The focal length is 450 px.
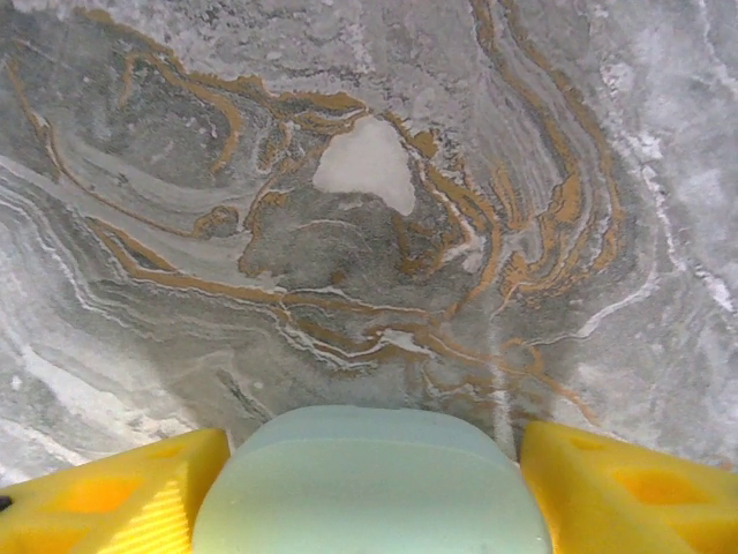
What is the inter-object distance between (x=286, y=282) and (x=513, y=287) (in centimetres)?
4.7

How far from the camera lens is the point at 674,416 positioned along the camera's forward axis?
94 mm

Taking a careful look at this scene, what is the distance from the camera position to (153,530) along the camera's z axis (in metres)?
0.067

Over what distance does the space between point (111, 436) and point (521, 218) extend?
100 mm

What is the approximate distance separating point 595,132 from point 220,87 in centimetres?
7.8

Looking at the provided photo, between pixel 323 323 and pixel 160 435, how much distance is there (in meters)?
0.043

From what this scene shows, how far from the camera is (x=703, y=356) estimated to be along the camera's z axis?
93 mm

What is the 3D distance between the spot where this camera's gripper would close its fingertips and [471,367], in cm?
2.6

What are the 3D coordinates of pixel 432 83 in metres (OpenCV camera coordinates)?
(0.013, -0.040, 0.092)

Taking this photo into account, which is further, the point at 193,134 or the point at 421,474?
the point at 193,134

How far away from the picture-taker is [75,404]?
3.83 inches

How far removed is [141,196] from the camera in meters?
0.095

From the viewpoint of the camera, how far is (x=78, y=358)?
3.81 inches

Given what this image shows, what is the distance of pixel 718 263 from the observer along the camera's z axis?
0.092 metres

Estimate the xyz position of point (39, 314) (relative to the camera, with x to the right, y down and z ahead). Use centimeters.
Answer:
(-7.2, 0.8, 9.7)

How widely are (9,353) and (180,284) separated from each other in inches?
1.62

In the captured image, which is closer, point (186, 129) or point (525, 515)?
point (525, 515)

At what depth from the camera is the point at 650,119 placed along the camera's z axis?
91 mm

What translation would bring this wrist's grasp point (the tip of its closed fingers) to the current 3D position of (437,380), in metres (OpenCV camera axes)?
(0.013, -0.014, 0.002)

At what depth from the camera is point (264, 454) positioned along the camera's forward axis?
0.241 feet

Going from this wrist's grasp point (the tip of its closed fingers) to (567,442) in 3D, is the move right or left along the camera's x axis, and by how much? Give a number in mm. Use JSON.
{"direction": "right", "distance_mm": 34}

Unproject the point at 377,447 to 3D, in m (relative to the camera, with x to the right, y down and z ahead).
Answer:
(0.001, 0.028, 0.073)

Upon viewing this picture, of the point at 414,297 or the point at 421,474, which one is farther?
the point at 414,297

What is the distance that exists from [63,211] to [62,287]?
1.6 cm
